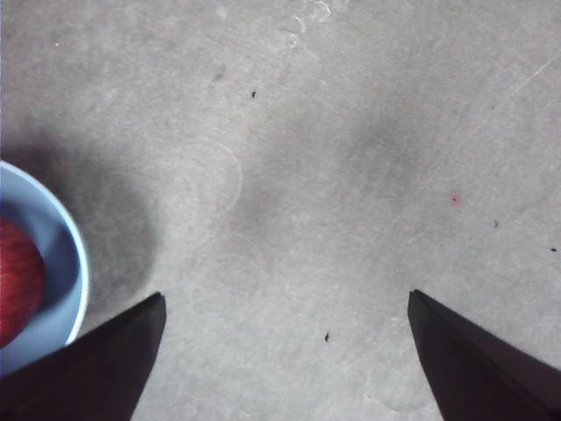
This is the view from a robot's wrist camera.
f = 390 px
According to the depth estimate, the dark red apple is 18.6 cm from the camera.
